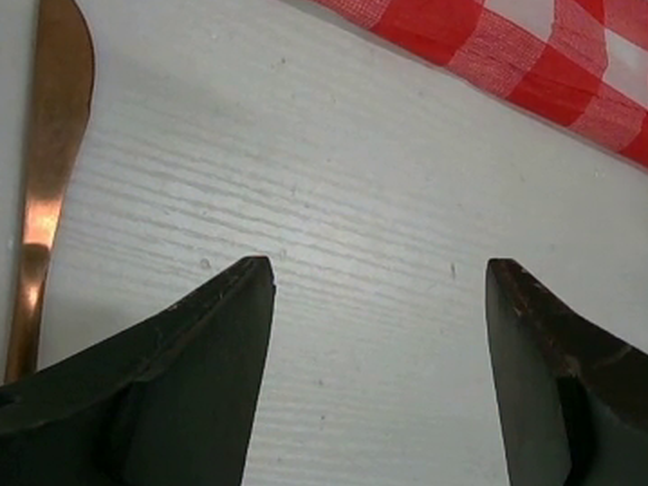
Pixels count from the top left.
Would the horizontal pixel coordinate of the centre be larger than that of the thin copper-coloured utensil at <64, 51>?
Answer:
yes
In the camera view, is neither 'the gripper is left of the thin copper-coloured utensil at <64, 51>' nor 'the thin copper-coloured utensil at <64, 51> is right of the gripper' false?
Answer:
no
